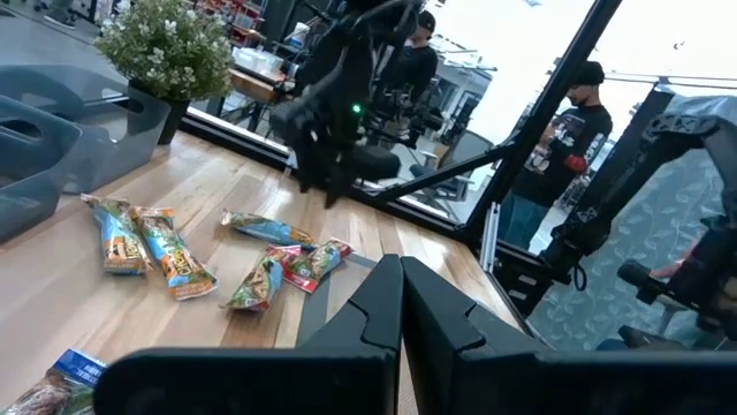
For alignment with the wrapper @ (190, 281), the direction of travel is left.
Per the wrist feed, pointing the jaws at the wrapper @ (190, 281) needs a move down.
In the gripper's forward direction, the gap from the tips to the wrapper @ (190, 281) measures 0.195 m.
